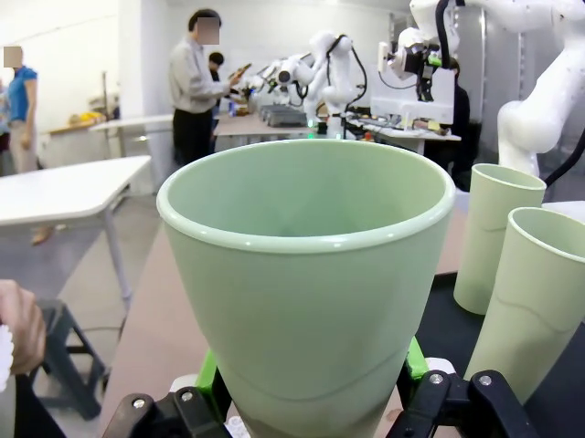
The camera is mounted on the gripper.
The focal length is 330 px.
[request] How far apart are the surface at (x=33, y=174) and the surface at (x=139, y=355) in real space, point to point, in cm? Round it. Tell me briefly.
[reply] It comes to 121 cm.
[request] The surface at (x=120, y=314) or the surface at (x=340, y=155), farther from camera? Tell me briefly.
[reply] The surface at (x=120, y=314) is further away.
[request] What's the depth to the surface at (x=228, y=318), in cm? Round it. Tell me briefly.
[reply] Depth: 7 cm.
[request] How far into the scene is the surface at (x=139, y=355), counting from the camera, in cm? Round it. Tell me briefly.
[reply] 29 cm from the camera.
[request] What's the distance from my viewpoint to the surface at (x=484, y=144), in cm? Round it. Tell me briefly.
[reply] Approximately 332 cm.
